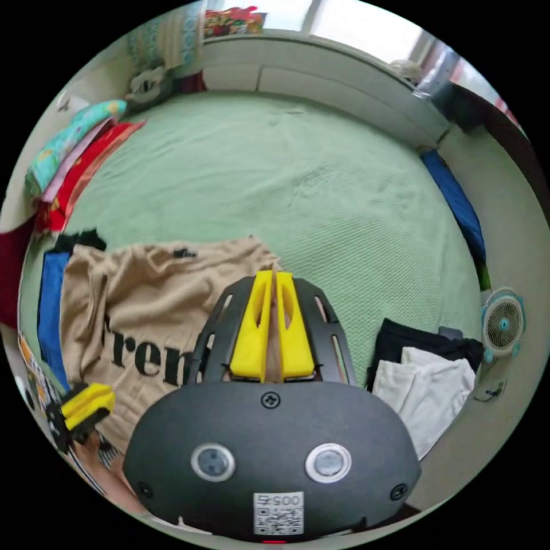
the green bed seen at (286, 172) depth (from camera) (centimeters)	33.6
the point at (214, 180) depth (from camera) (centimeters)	29.9
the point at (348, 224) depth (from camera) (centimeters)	30.6
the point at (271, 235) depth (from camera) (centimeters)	27.4
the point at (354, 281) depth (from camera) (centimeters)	27.0
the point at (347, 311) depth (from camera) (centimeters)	25.2
